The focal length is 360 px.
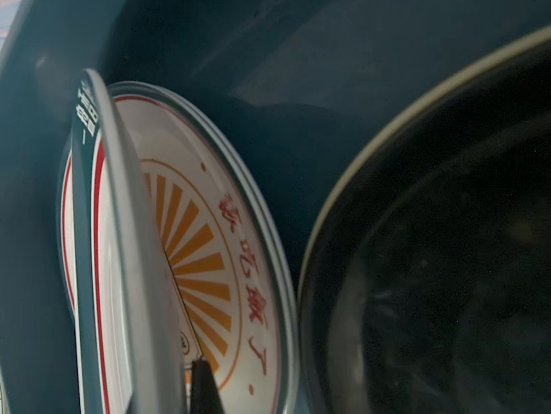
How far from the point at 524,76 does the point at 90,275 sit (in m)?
0.169

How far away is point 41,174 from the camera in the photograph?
0.208 m

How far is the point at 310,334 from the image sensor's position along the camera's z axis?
0.124m

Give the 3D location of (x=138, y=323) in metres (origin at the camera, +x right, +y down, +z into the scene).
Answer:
(-0.032, 0.026, 0.080)

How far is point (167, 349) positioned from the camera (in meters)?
0.080

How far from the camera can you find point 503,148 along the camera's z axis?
9.9 cm

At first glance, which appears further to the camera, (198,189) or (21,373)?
(21,373)

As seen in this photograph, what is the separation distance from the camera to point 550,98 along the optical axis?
0.092 meters

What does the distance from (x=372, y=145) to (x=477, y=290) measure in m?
0.045

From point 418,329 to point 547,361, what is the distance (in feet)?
0.083

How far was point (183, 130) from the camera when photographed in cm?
13.7

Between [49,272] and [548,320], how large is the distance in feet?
0.796

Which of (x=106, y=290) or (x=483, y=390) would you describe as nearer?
(x=483, y=390)

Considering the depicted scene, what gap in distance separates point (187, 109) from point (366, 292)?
0.276ft

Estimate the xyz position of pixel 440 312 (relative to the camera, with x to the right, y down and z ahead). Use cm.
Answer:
(4.3, 2.7, 11.9)

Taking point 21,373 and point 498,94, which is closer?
point 498,94

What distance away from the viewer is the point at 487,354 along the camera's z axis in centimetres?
11.7

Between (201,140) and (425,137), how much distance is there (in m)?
0.072

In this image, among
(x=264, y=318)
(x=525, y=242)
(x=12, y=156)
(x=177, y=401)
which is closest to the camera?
(x=177, y=401)

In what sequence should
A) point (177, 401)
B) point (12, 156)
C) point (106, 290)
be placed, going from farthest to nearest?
point (12, 156)
point (106, 290)
point (177, 401)

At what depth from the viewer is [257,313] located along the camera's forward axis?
0.141 meters

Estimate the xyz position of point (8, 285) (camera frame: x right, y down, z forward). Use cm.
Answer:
(-17.2, 4.9, 19.6)

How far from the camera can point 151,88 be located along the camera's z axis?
0.451 ft
